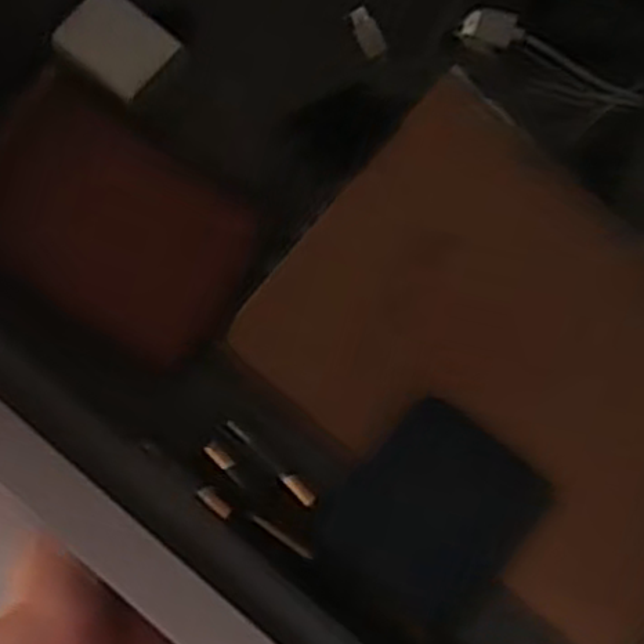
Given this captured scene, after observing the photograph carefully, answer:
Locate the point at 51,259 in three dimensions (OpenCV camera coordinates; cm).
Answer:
(-11.0, -2.5, 40.7)

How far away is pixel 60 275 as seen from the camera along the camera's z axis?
1.334ft

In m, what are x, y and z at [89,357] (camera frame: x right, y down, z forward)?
(-0.094, 0.014, 0.402)

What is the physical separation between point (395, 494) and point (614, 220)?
0.494ft

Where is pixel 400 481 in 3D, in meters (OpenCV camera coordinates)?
(0.031, 0.064, 0.402)

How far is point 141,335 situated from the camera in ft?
1.348

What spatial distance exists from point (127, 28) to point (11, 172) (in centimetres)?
8.0

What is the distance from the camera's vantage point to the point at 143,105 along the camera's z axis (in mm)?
432

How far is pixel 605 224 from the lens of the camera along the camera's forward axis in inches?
17.58

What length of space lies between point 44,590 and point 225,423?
0.102m

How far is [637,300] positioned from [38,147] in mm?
255

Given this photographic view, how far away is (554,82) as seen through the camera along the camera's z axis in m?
0.462

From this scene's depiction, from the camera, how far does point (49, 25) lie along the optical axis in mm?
424

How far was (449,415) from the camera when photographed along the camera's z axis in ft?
1.345

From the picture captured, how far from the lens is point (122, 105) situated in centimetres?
42.8

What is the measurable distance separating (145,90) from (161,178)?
0.040 m

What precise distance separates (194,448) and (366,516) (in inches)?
2.92

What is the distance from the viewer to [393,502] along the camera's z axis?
0.399 meters
